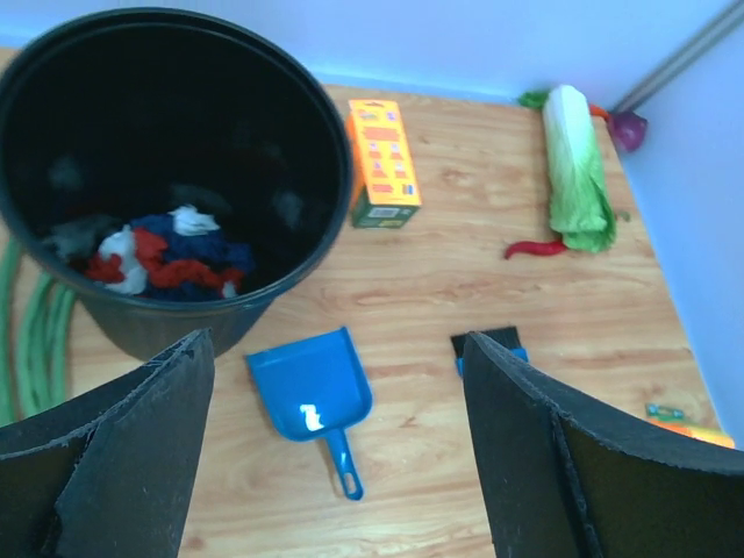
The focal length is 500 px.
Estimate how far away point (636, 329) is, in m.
0.766
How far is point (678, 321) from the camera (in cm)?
80.2
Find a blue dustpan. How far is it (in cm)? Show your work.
Location: (308, 374)
Opposite edges: (296, 342), (355, 498)
Apparent size = sqrt((355 - 296)^2 + (498 - 342)^2) = 167 px
Physical size ≈ 18.3 cm
Distance = focal length * physical size / apparent size = 500 * 18.3 / 167 = 54.8 cm
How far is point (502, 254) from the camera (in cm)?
73.9
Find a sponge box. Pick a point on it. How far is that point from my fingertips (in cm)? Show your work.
Where the fingertips would meet: at (339, 343), depth ≈ 14.9 cm
Sponge box: at (387, 194), depth ≈ 62.7 cm
Ahead = object depth - fingertip depth = 62.7 - 14.9 = 47.8 cm
Right of the fingertips ≈ 5.6 cm
Down from the fingertips ≈ -12.9 cm
Total distance = sqrt(ahead^2 + right^2 + down^2) = sqrt(47.8^2 + 5.6^2 + (-12.9)^2) = 49.8 cm
